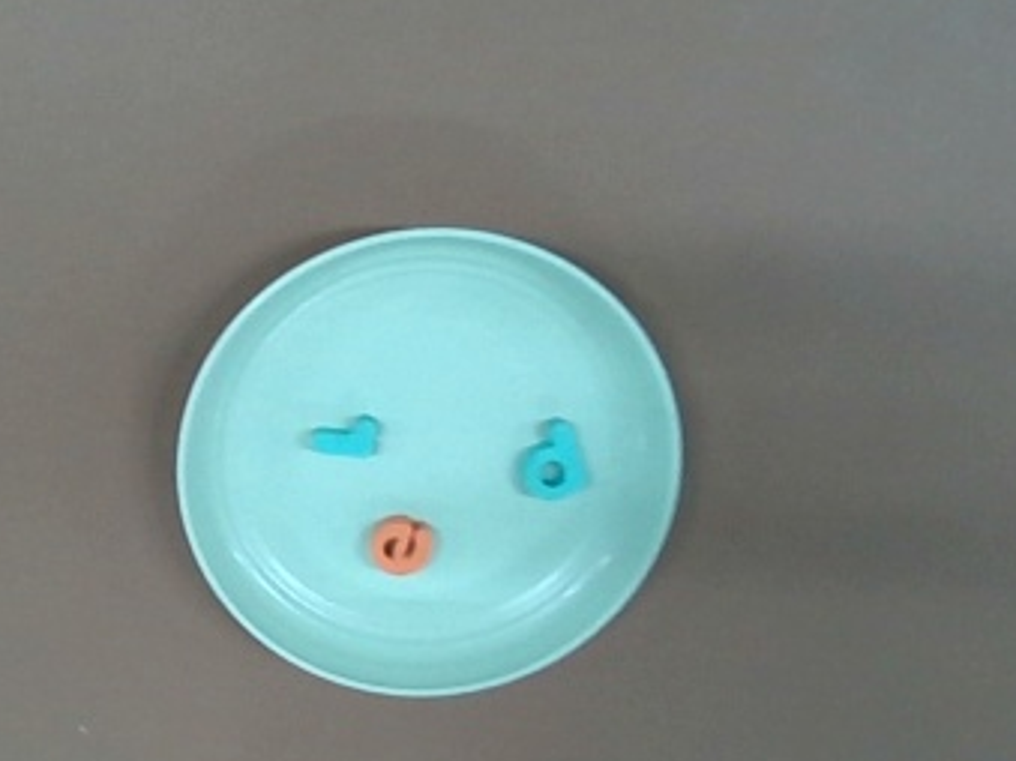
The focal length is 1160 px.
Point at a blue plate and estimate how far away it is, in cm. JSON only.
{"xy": [445, 381], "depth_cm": 46.5}
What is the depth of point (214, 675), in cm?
52.3
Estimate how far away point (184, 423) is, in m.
0.448
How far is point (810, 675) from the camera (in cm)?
52.3
